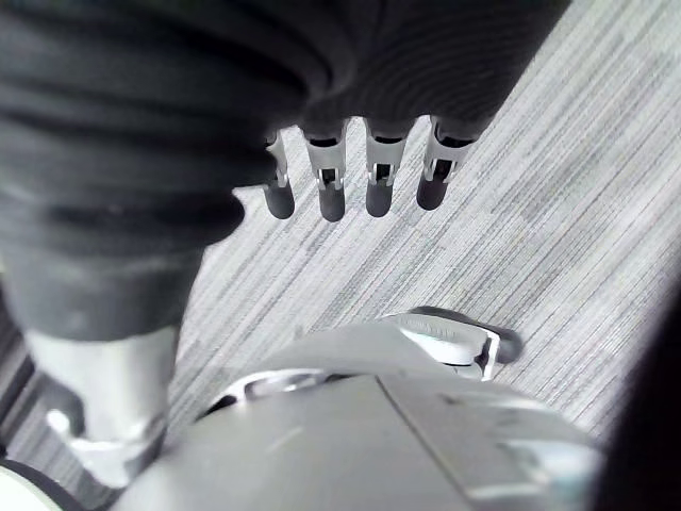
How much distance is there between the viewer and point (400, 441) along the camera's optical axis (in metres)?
0.085

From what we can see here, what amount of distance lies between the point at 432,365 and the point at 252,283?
1.937 ft

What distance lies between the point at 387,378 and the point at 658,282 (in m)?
0.633

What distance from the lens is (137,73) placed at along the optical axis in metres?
0.040

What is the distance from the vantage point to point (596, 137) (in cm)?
53.9

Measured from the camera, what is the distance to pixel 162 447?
0.274ft

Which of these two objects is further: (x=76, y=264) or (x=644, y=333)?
(x=644, y=333)

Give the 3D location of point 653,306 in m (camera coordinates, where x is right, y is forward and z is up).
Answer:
(0.513, 0.503, -0.060)

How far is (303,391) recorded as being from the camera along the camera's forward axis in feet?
0.360

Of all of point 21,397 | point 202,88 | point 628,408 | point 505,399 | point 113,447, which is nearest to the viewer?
point 202,88

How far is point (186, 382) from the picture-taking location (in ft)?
2.325

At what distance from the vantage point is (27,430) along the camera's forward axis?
0.810m

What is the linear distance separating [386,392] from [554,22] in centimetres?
10.4

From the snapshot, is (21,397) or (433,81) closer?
(433,81)

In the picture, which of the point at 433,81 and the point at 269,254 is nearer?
the point at 433,81

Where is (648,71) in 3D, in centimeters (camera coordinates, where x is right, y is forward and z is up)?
(53.9, 52.8, 33.5)

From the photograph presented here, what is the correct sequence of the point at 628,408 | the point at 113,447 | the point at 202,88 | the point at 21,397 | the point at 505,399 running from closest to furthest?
the point at 202,88 < the point at 113,447 < the point at 505,399 < the point at 628,408 < the point at 21,397

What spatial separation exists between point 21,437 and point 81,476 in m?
0.227

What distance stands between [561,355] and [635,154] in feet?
1.160

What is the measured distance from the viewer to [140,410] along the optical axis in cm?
6.8

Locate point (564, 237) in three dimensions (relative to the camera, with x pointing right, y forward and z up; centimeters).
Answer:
(39.1, 53.8, 5.1)

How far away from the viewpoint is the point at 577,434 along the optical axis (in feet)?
0.407

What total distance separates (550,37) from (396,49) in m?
0.741
